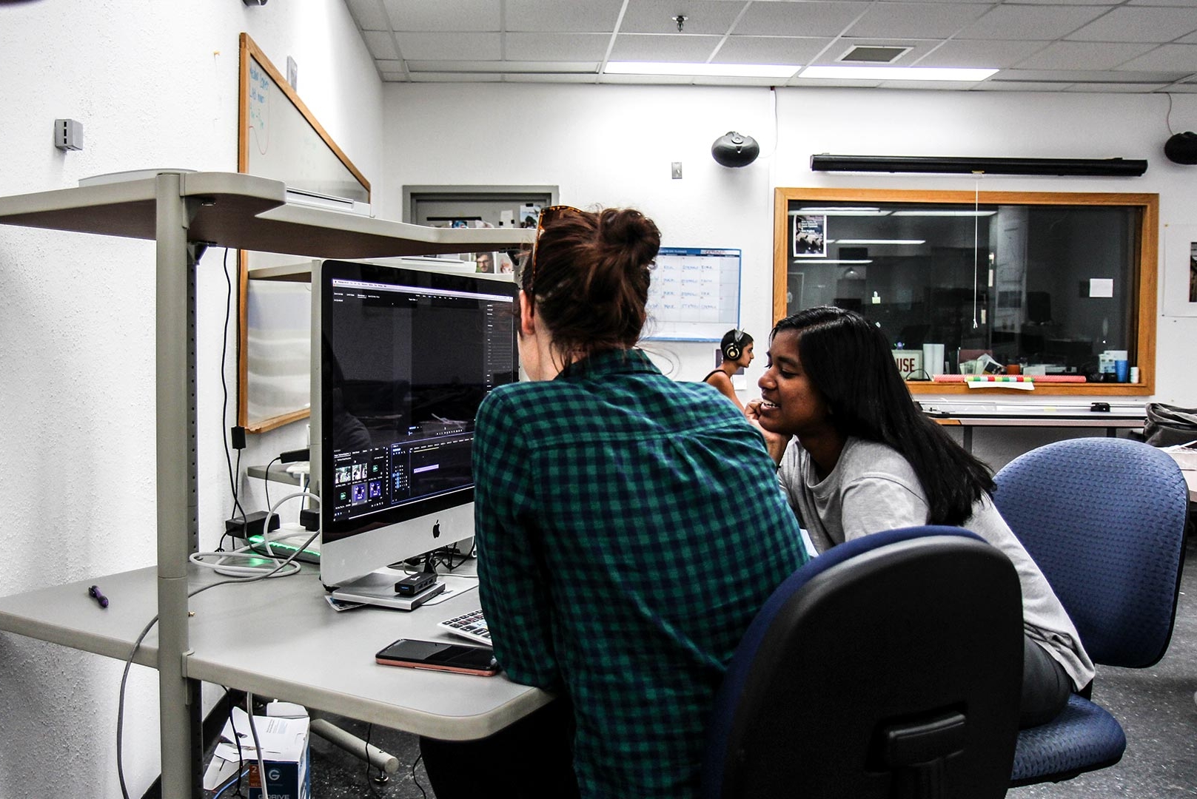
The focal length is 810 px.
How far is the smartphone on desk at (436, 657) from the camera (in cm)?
94.6
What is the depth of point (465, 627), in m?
1.059
